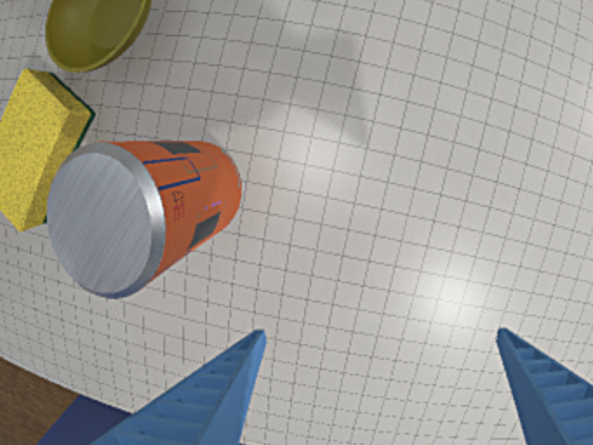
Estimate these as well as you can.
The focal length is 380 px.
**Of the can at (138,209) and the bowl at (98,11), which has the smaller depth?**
the can

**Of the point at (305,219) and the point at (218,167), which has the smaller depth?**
the point at (218,167)

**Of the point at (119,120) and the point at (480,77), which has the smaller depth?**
the point at (480,77)

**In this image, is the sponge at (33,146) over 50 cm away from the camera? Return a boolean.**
False

